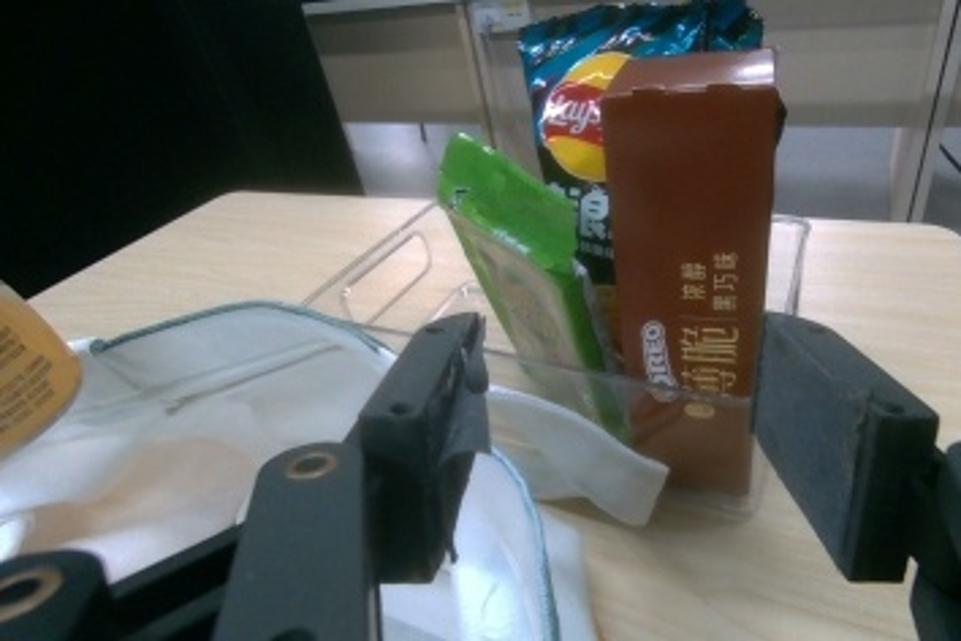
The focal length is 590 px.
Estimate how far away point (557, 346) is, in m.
0.263
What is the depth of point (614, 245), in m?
0.210
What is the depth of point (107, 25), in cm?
124.3
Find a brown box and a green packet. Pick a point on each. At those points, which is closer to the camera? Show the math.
Brown box: pixel (690, 104), depth ~ 17.3 cm
Green packet: pixel (511, 218), depth ~ 24.3 cm
Depths: 17.3 < 24.3
Closer to the camera: brown box
